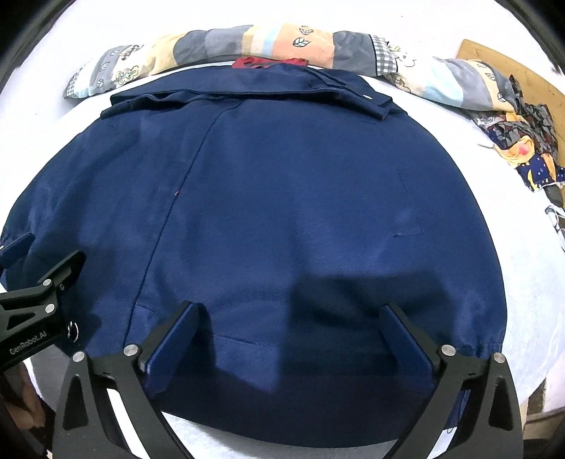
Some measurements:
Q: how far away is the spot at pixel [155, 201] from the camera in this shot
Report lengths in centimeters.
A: 13.8 centimeters, roughly.
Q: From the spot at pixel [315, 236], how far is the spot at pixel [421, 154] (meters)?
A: Approximately 0.161 meters.
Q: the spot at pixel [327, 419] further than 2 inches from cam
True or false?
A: True.
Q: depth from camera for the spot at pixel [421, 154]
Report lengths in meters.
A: About 0.182 meters from the camera.
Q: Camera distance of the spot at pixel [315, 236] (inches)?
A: Its depth is about 5.0 inches.
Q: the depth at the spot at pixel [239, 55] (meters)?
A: I'd say 0.462 meters.
